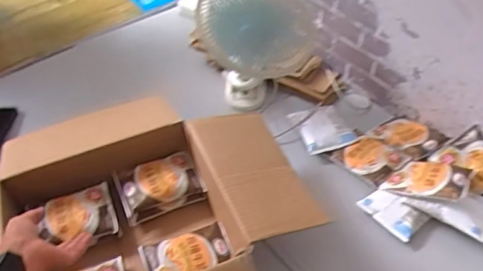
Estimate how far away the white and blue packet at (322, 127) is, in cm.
93.2
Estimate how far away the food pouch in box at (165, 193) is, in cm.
80.6
